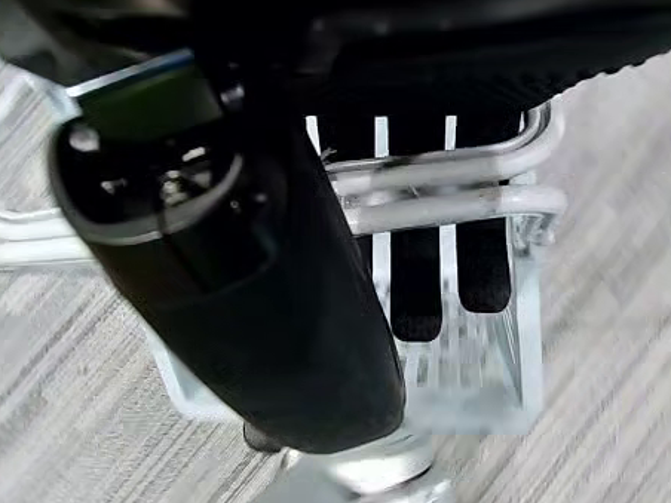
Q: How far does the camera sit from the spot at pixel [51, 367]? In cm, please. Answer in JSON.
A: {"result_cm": 67.2}
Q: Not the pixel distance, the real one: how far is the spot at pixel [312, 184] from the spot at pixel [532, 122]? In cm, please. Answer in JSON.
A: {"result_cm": 6.6}
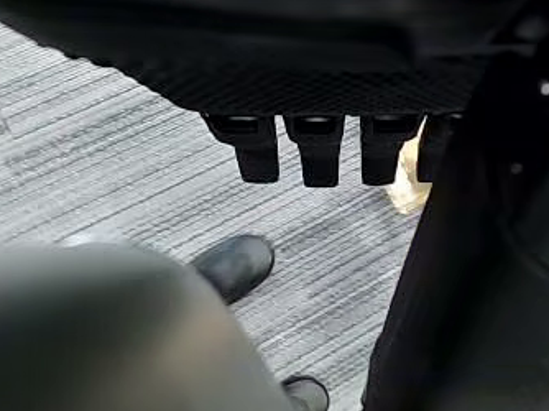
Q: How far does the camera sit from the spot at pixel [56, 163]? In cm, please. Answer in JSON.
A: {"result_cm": 60.7}
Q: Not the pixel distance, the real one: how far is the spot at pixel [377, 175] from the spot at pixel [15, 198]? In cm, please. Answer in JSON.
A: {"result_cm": 53.9}
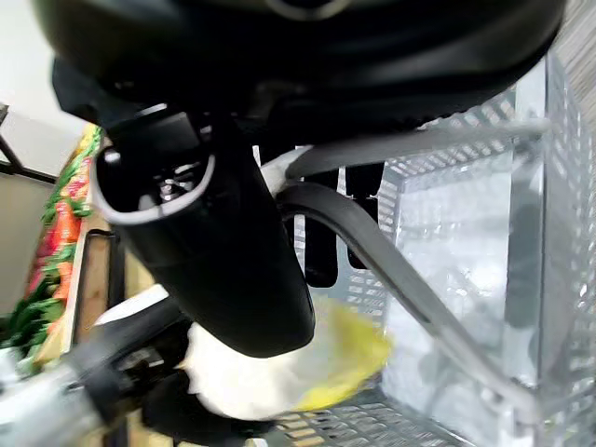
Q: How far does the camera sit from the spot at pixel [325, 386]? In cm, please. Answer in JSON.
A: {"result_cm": 14.5}
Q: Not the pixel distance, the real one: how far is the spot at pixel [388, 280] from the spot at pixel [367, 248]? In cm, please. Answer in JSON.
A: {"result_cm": 2.4}
